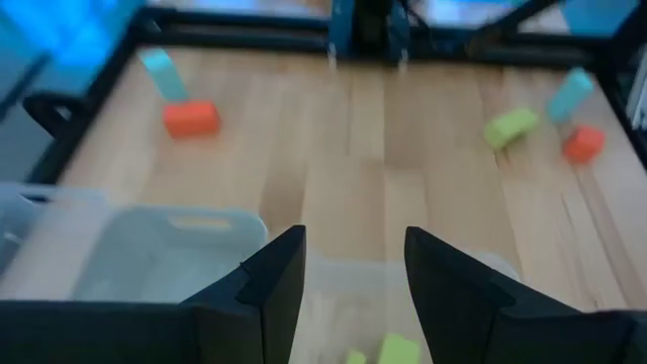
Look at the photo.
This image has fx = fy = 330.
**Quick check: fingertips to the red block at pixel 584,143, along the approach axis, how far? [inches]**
11.5 in

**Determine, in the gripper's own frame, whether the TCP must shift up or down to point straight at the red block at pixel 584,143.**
down

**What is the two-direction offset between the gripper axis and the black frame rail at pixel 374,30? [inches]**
right 2.3 in, then up 4.1 in

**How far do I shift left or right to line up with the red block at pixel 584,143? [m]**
right 0.303 m

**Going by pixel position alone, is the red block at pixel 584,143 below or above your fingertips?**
above

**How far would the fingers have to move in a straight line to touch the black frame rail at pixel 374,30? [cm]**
43.7 cm

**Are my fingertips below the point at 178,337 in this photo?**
no

